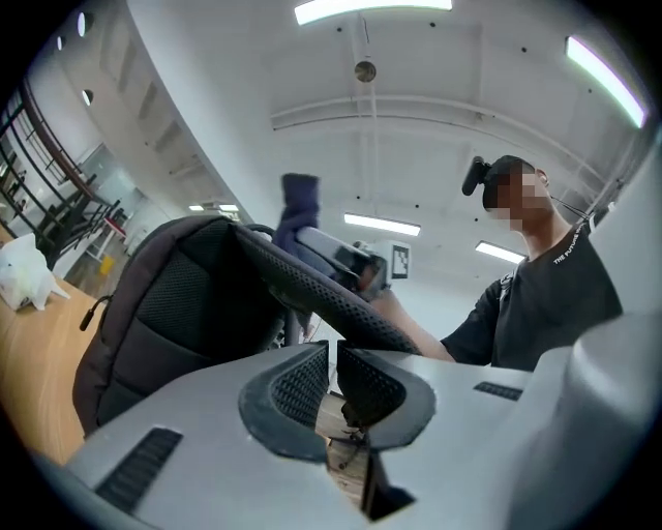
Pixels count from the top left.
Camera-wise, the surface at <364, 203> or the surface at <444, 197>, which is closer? The surface at <444, 197>.
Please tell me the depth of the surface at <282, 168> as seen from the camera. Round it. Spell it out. Two hundred fifty-eight centimetres.
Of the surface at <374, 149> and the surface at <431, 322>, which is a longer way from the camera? The surface at <431, 322>.
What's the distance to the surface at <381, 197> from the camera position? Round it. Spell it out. Two hundred sixty-one centimetres.
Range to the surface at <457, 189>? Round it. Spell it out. One hundred eighty-eight centimetres.
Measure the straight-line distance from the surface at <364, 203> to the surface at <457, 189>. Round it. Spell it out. One hundred sixty-three centimetres.
